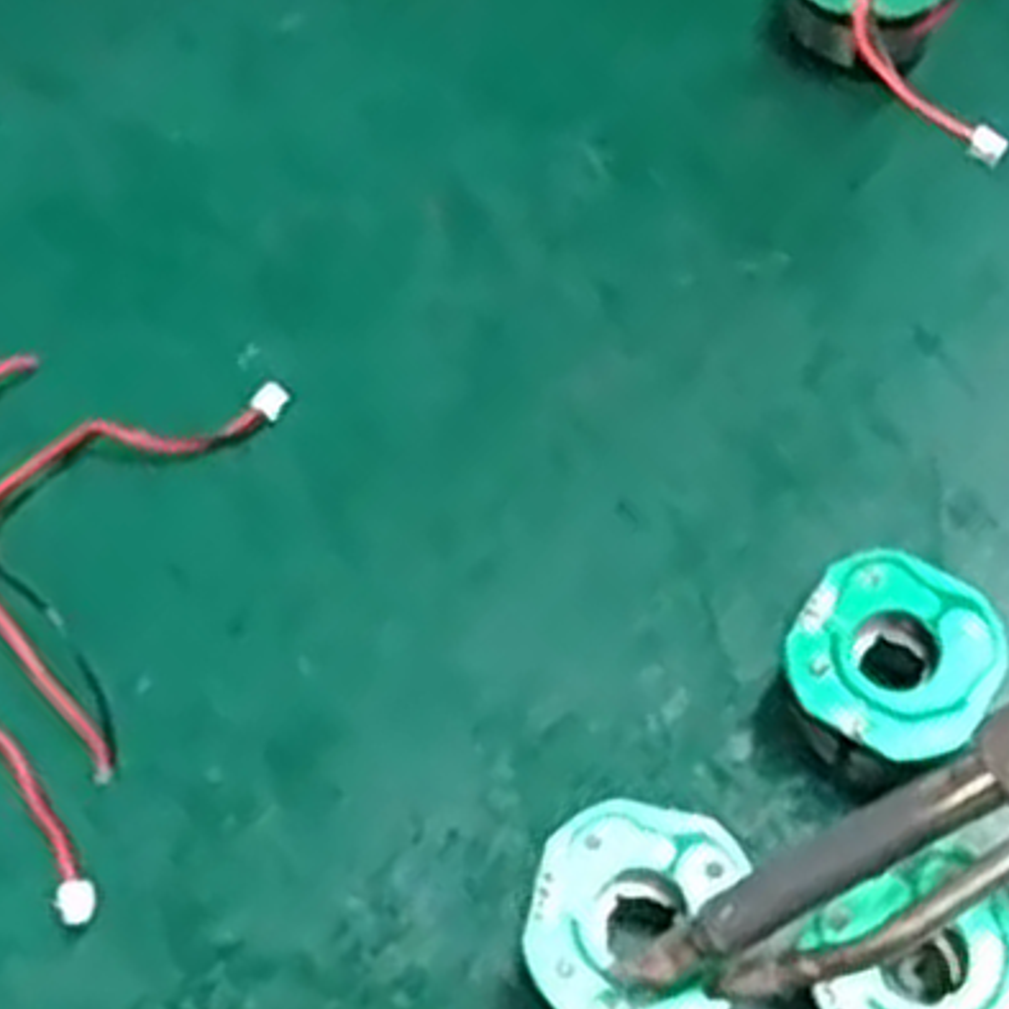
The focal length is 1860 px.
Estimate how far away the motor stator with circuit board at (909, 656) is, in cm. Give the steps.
Edge pixels: (876, 548), (876, 791)
Physical size ≈ 3.7 cm
Size in pixels = 791 - 548 = 243 px
Distance from the camera = focal length × physical size / size in pixels = 1860 × 3.7 / 243 = 28.3 cm
